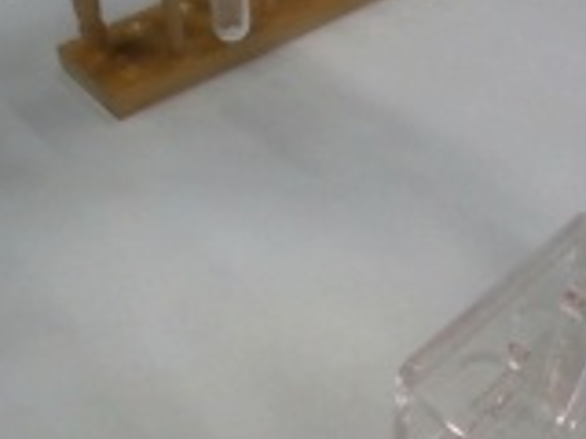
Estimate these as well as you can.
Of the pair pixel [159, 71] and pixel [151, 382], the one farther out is pixel [159, 71].
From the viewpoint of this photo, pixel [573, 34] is 0.43 m away.
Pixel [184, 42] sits 0.42 m from the camera.
